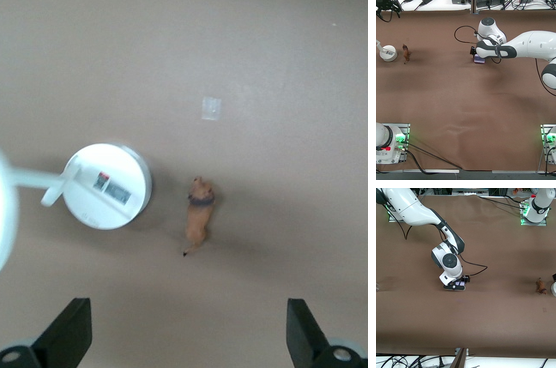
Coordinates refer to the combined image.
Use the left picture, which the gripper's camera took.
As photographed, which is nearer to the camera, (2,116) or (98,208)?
(98,208)

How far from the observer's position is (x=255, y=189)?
46.4 centimetres

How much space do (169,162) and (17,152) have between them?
0.228 metres

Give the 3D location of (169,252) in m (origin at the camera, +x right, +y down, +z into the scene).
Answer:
(-0.021, 0.102, 0.499)

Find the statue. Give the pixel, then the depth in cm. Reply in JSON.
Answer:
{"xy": [198, 217], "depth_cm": 42.5}

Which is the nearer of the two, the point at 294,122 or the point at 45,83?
the point at 294,122

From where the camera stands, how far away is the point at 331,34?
41.4 cm

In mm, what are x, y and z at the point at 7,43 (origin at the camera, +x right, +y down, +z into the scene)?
(-248, -199, 485)

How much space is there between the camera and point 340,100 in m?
0.425

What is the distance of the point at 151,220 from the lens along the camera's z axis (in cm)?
49.5

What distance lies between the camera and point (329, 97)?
427mm

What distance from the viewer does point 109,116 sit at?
1.571 ft

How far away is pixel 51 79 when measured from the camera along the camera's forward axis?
48.3 centimetres

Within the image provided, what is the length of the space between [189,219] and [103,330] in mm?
254

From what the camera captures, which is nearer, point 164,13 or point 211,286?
point 164,13

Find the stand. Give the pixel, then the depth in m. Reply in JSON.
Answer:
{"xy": [106, 184], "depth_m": 0.471}

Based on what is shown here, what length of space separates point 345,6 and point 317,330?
1.421ft

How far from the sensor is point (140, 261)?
50.9cm

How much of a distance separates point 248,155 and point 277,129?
0.173 ft
